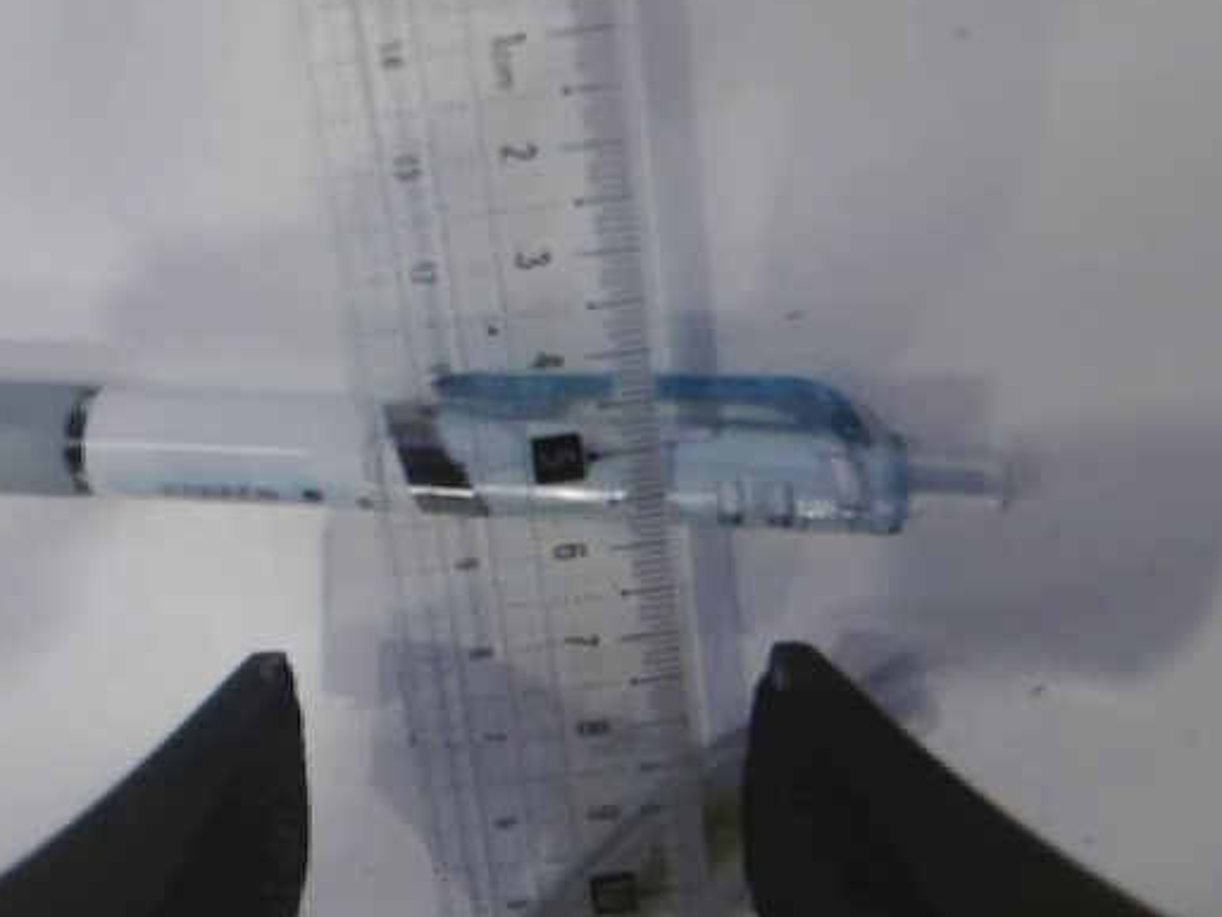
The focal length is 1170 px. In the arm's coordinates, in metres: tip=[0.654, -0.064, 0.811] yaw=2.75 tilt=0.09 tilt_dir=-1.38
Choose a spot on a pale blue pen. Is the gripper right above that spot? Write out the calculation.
Pale blue pen: at (772, 451)
Where the gripper would land: (521, 631)
Offset right in the picture ≈ 0.025 m
Offset up in the picture ≈ 0.023 m
Picture right, in the arm's axes = (cos(yaw), sin(yaw)) = (cos(2.75), sin(2.75)) = (-0.924, 0.382)
Picture up, in the arm's axes = (-sin(yaw), cos(yaw)) = (-0.382, -0.924)
Move = offset right × picture right + offset up × picture up = 0.025 × (-0.924, 0.382) + 0.023 × (-0.382, -0.924) = (-0.032, -0.012) m
Goal = tip + move = (0.654, -0.064) + (-0.032, -0.012) = (0.622, -0.076) m
Distance to move = √((-0.032)² + (-0.012)²) = 0.034 m
Lined up (within 0.02 m)? 0.034 ≥ 0.02, so no
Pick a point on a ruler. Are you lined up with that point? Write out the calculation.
Ruler: at (470, 34)
Where the gripper would land: (521, 631)
Offset right in the picture ≈ -0.006 m
Offset up in the picture ≈ 0.064 m
Picture right, in the arm's axes = (cos(yaw), sin(yaw)) = (cos(2.75), sin(2.75)) = (-0.924, 0.382)
Picture up, in the arm's axes = (-sin(yaw), cos(yaw)) = (-0.382, -0.924)
Move = offset right × picture right + offset up × picture up = -0.006 × (-0.924, 0.382) + 0.064 × (-0.382, -0.924) = (-0.019, -0.061) m
Goal = tip + move = (0.654, -0.064) + (-0.019, -0.061) = (0.635, -0.125) m
Distance to move = √((-0.019)² + (-0.061)²) = 0.064 m
Lined up (within 0.02 m)? 0.064 ≥ 0.02, so no
